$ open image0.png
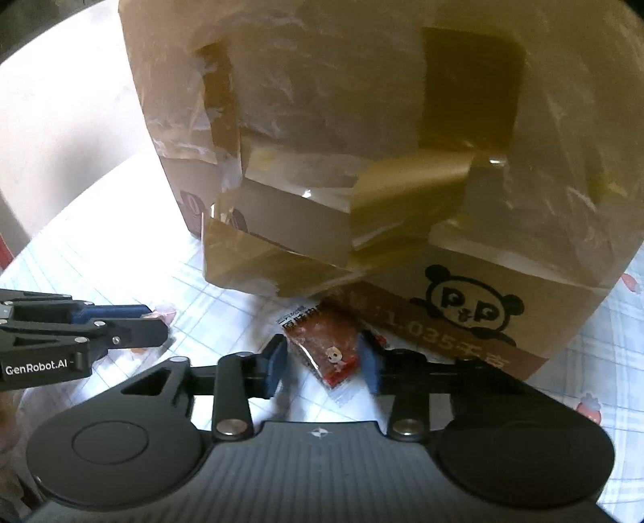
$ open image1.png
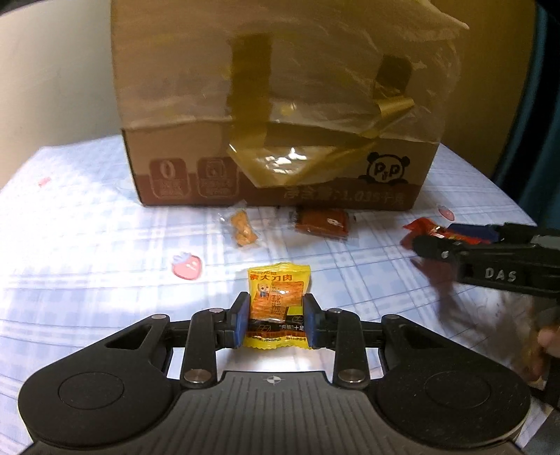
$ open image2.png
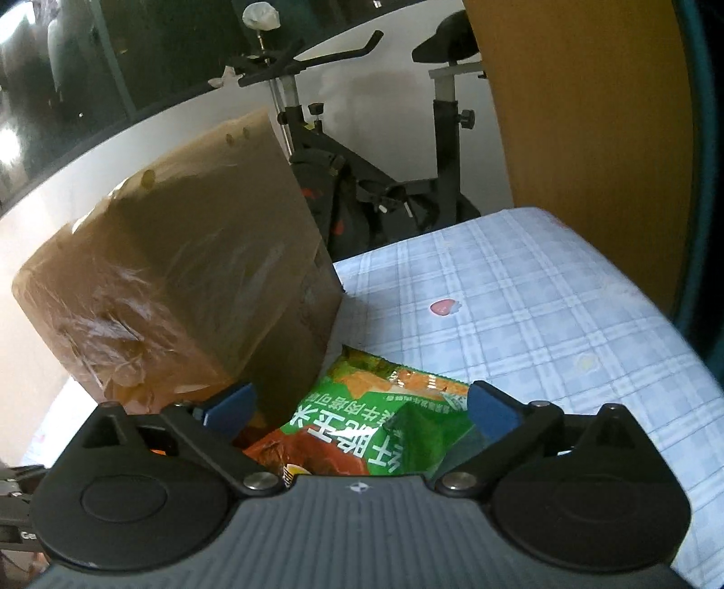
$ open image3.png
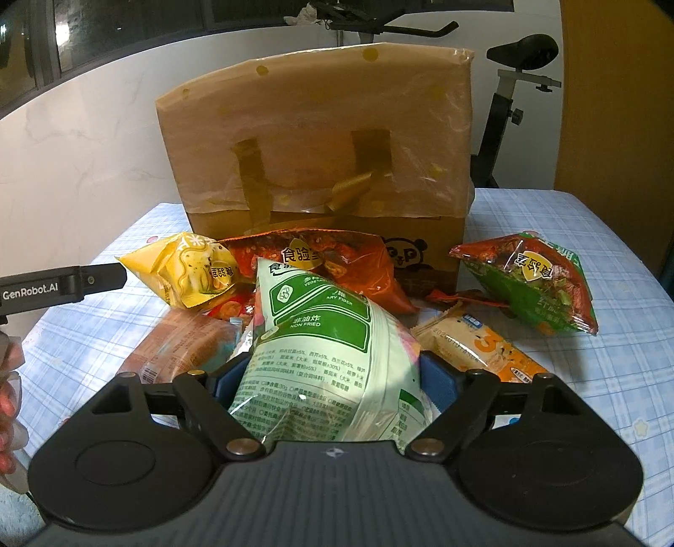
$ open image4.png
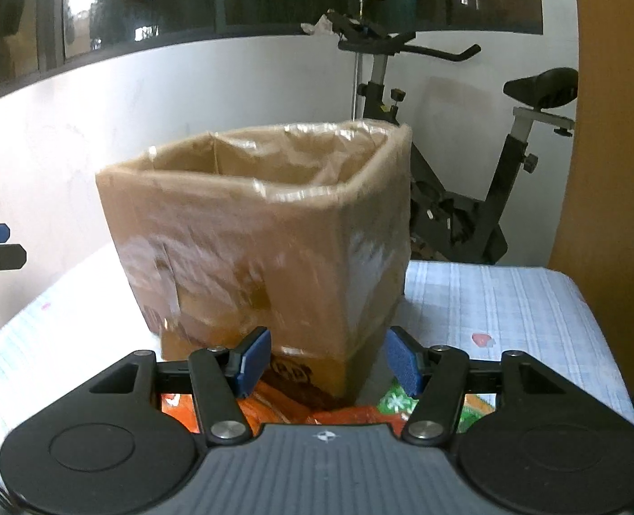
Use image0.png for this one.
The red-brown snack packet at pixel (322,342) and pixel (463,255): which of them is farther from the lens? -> the red-brown snack packet at pixel (322,342)
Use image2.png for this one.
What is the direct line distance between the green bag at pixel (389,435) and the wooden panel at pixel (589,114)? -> 47.5 centimetres
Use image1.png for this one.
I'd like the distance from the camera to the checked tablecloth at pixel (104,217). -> 22.9 centimetres
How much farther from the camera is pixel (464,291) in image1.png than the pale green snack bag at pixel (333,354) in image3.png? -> 8.8 centimetres
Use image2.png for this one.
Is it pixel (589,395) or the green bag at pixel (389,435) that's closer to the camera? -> the green bag at pixel (389,435)
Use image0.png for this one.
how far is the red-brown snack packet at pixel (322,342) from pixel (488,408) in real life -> 11.4 centimetres
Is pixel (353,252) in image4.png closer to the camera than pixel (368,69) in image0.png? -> no
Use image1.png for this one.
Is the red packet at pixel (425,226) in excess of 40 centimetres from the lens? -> no
